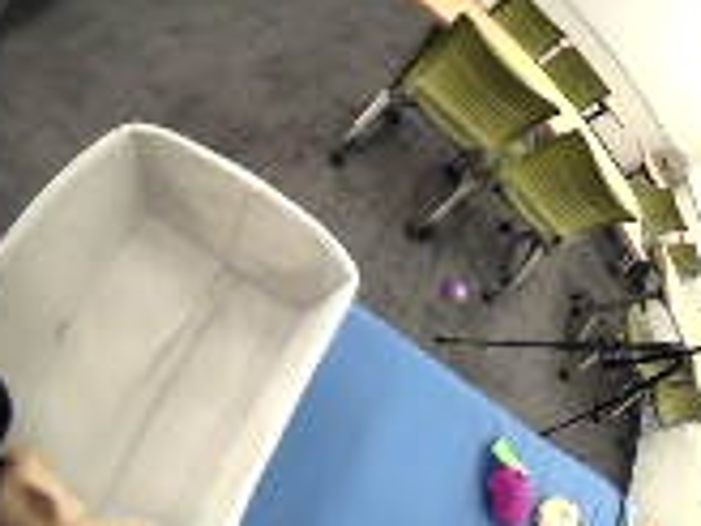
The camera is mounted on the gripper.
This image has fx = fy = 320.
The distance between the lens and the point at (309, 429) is 1.1 feet.
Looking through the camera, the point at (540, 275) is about 6.0 feet away.
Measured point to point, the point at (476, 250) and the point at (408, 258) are 1.5 feet apart.
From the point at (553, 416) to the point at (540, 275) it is 2.8 feet.
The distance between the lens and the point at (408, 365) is 1.4 feet.
